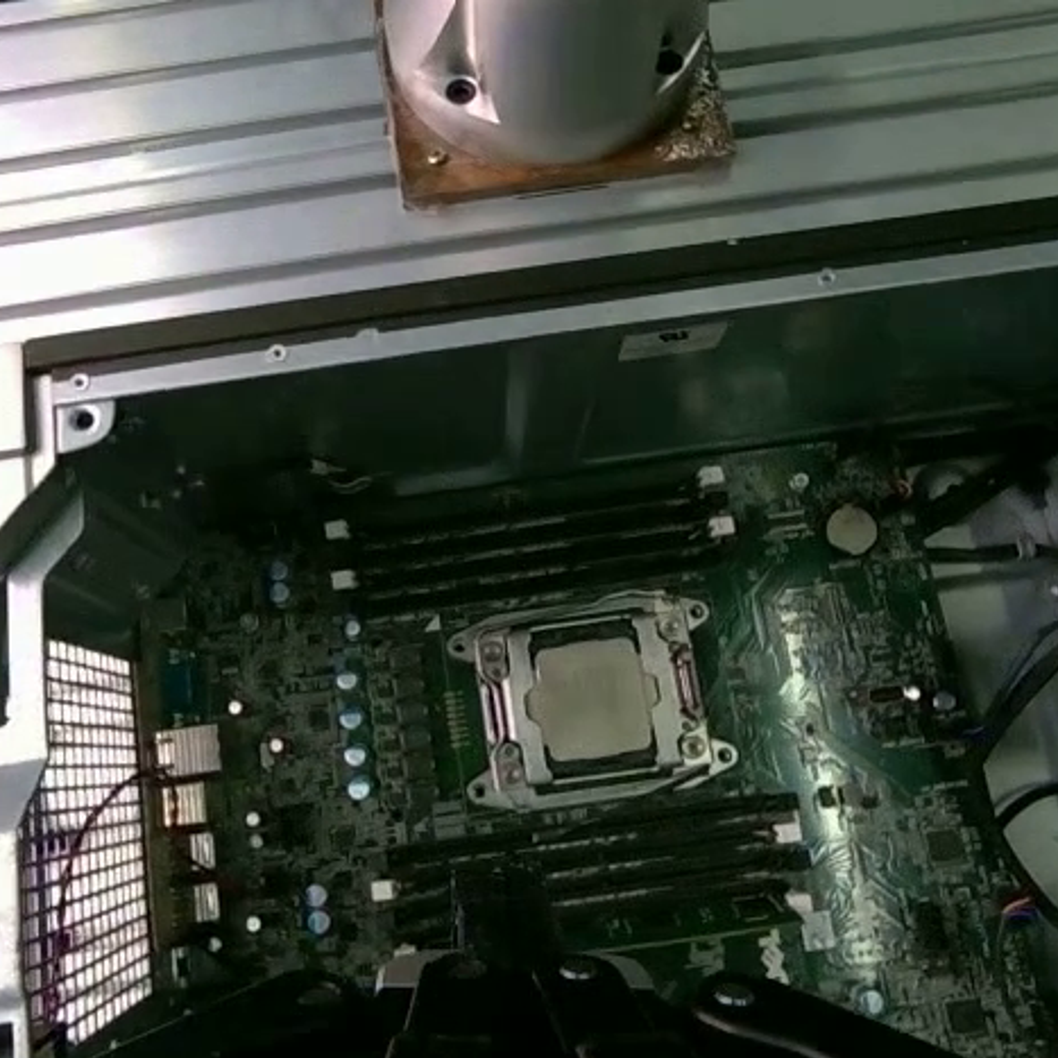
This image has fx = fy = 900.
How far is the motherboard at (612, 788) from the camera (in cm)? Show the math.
True size ~ 29.7 cm
Edges: (164, 822), (961, 762)
Size in pixels = sqrt((961 - 164)**2 + (822 - 762)**2) = 799 px
Depth = focal length * true size / size in pixels = 900 * 29.7 / 799 = 33.5 cm
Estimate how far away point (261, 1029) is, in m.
0.097
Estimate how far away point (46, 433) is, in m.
0.222
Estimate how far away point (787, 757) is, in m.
0.341
